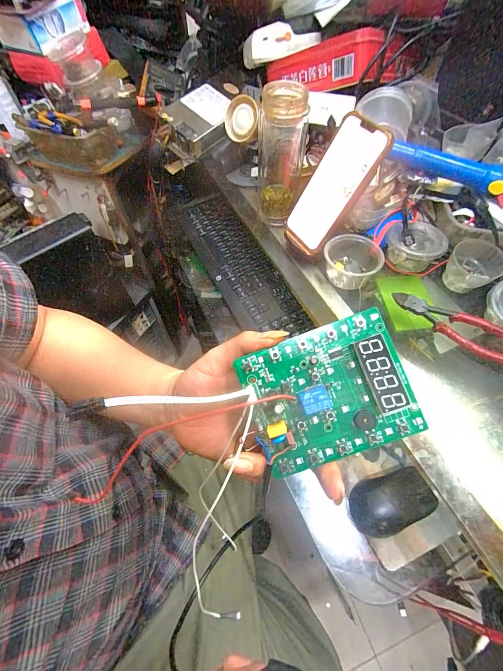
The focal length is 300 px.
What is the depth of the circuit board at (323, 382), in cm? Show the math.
Opposite edges: (255, 440), (410, 384)
Physical span across the line of sight ≈ 11.5 cm
Span in the image = √((410 - 255)² + (440 - 384)²) = 165 px
Distance from the camera = focal length × physical span / span in the image = 300 × 11.5 / 165 = 20.9 cm
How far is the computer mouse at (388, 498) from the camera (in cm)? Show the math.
Opposite edges: (353, 522), (426, 480)
Physical span across the line of sight ≈ 10.5 cm
Span in the image = √((426 - 353)² + (522 - 480)²) = 84 px
Distance from the camera = focal length × physical span / span in the image = 300 × 10.5 / 84 = 37.5 cm
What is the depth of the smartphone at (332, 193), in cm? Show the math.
Opposite edges: (372, 123), (300, 253)
Physical span across the line of sight ≈ 19.8 cm
Span in the image = √((372 - 300)² + (253 - 123)²) = 149 px
Distance from the camera = focal length × physical span / span in the image = 300 × 19.8 / 149 = 39.9 cm
